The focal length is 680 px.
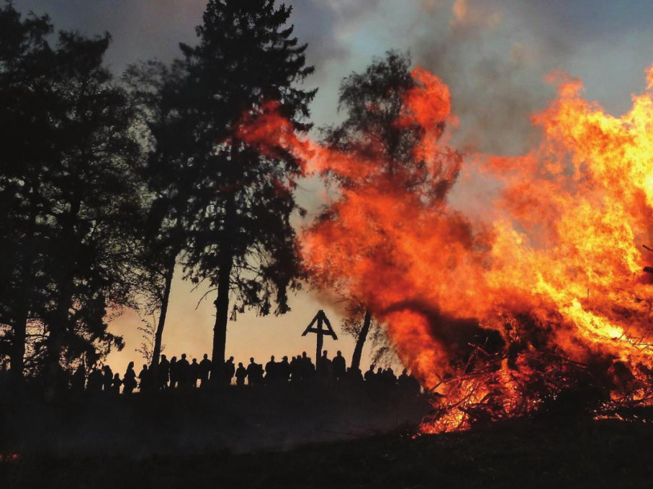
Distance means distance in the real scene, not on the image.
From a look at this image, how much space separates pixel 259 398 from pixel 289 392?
1306 millimetres

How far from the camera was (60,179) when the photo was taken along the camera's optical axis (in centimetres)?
2356

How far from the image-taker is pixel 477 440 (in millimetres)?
12466

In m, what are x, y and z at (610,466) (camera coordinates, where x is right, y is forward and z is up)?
(4.14, 9.92, -3.24)

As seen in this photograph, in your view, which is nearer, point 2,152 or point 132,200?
point 2,152

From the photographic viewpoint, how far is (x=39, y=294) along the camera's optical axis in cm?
2186

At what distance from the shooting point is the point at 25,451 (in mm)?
14466

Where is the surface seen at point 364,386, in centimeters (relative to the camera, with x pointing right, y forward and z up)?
(147, 2618, -546)

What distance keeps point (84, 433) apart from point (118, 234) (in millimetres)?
7540

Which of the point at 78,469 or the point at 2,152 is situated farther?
the point at 2,152

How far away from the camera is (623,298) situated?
14309 millimetres

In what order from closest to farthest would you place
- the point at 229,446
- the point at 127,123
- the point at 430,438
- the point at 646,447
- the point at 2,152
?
the point at 646,447
the point at 430,438
the point at 229,446
the point at 2,152
the point at 127,123

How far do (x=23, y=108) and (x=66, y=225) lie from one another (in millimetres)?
4211

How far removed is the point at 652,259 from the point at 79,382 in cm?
1773

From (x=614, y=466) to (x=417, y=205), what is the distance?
17456 millimetres

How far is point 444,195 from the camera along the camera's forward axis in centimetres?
2783

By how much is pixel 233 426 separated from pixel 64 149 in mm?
10871

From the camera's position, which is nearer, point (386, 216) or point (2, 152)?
point (2, 152)

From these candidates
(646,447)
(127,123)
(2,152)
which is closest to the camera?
(646,447)

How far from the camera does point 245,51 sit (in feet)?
98.5

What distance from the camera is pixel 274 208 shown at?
2866 centimetres

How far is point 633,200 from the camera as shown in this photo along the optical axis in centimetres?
1460

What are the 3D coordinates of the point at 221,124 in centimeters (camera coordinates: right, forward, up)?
(-440, 2858, 502)
